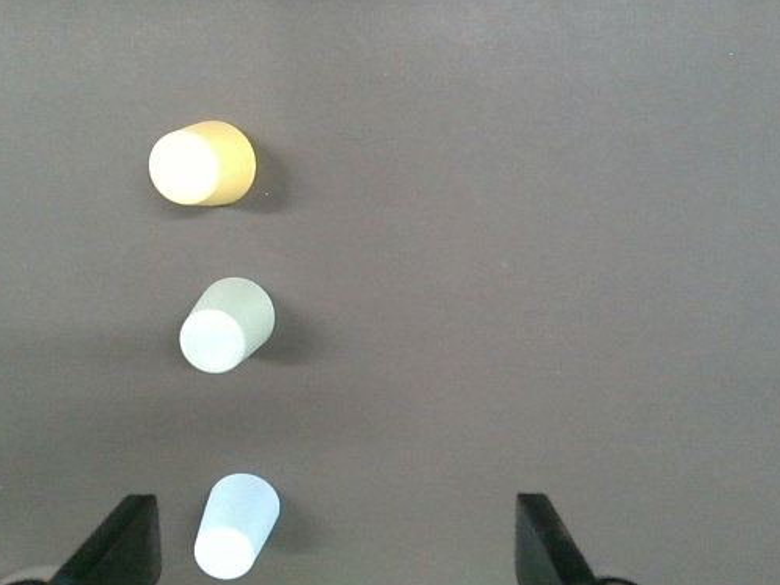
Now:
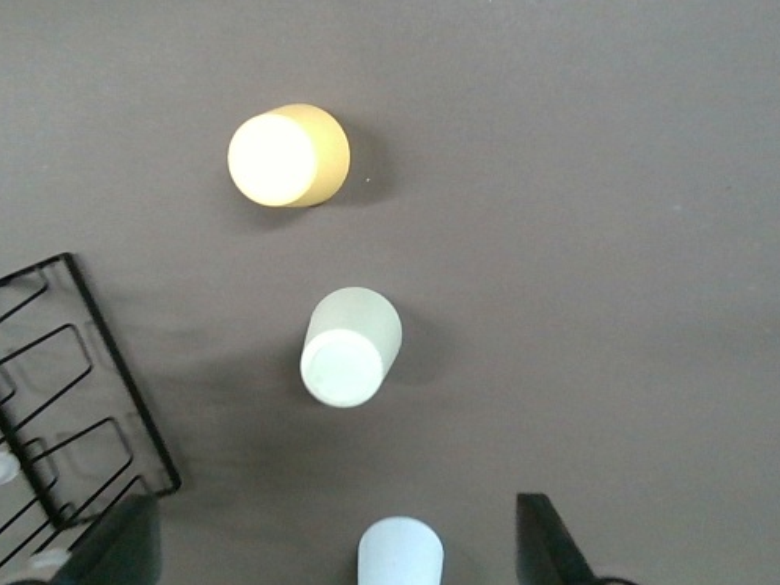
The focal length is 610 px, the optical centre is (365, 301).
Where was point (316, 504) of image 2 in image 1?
[180, 453]
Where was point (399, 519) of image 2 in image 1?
[248, 476]
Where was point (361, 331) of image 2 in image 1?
[234, 315]
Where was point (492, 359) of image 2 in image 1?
[343, 357]
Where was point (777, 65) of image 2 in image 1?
[590, 172]
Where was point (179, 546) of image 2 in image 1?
[54, 471]
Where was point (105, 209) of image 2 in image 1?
[41, 172]
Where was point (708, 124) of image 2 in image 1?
[535, 205]
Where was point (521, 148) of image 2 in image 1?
[392, 194]
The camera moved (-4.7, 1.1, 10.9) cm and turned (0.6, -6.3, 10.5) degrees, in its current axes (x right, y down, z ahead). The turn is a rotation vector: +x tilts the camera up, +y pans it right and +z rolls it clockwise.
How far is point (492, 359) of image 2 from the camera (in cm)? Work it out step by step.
Match in image 1: (343, 357)
Lens distortion: small
Without the rotation = (343, 357) rotated by (-0.6, 6.3, -10.5) degrees = (421, 361)
Parallax in x = 421 − 492 = -71 px
Pixels from centre = 421 − 365 = 56 px
Depth = (focal length × move right − pixels from centre × move ahead) ÷ parallax = (610 × (-4.7) − 56 × 10.9) ÷ (-71) = (-2867 − 610.4) ÷ (-71) = -3477.4 ÷ (-71) = 49.0 cm
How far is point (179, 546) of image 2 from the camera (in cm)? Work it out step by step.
Match in image 1: (54, 471)
Lens distortion: small
Without the rotation = (54, 471) rotated by (-0.6, 6.3, -10.5) degrees = (168, 516)
Parallax in y = 516 − 546 = -30 px
Pixels from centre = 516 − 301 = 215 px
Depth = (focal length × move down − pixels from centre × move ahead) ÷ parallax = (610 × 1.1 − 215 × 10.9) ÷ (-30) = (671 − 2343.5) ÷ (-30) = -1672.5 ÷ (-30) = 55.8 cm
